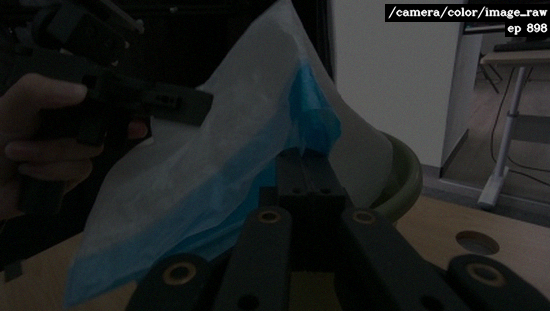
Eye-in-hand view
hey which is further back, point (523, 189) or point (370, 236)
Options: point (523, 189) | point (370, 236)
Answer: point (523, 189)
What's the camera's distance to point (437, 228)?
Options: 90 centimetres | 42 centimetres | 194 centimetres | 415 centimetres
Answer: 42 centimetres
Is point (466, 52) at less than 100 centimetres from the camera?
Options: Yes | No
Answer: No
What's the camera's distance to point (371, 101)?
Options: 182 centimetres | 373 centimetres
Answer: 182 centimetres
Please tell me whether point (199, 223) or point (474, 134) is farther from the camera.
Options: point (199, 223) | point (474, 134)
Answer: point (474, 134)
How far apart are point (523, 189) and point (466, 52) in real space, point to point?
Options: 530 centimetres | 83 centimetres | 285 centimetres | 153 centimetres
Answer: 83 centimetres
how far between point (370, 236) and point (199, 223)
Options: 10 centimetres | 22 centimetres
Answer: 10 centimetres
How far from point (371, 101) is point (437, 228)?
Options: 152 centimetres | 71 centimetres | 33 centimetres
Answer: 152 centimetres
